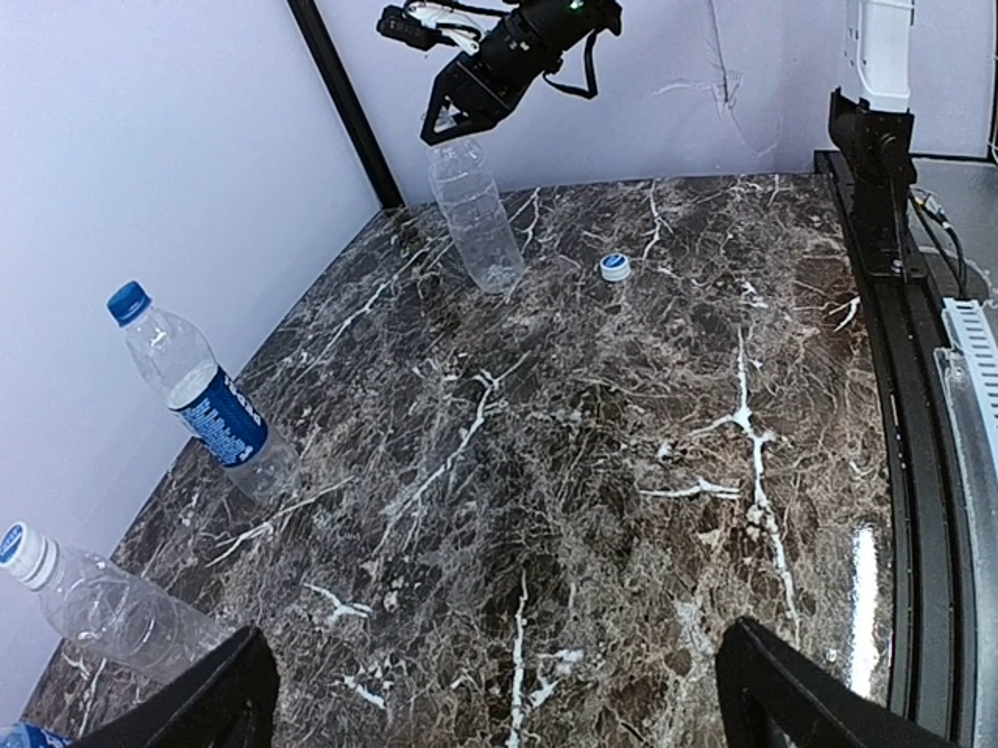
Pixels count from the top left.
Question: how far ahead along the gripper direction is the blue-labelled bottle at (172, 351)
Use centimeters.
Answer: 26.4

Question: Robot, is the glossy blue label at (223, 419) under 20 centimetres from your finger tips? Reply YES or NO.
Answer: NO

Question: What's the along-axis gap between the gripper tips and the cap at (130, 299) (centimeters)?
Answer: 25.1

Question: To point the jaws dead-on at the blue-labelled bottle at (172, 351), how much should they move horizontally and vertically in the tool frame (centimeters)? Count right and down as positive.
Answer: (-23.7, 3.9)

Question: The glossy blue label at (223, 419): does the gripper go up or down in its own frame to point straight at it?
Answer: down

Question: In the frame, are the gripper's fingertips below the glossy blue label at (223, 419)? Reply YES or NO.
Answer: YES

